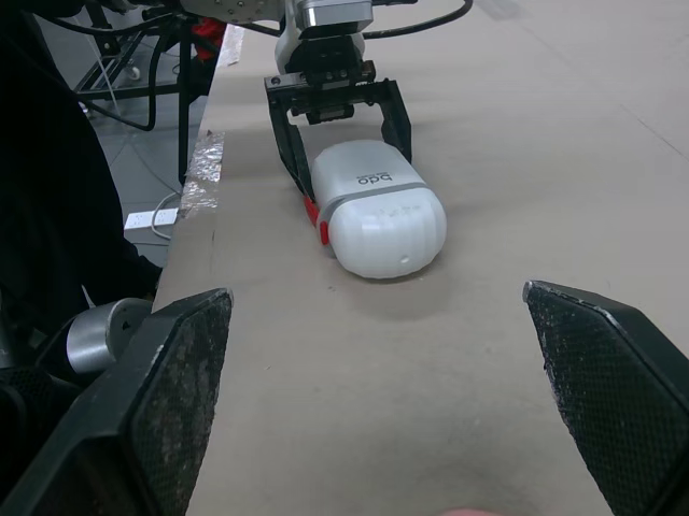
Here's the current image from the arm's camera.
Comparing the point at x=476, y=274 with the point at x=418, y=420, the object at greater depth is the point at x=476, y=274.
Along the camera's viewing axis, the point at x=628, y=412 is 6 centimeters out.
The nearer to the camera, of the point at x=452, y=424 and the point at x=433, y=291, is the point at x=452, y=424.
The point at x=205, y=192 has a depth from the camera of 31 centimeters.
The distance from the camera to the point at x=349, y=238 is 22 centimeters.
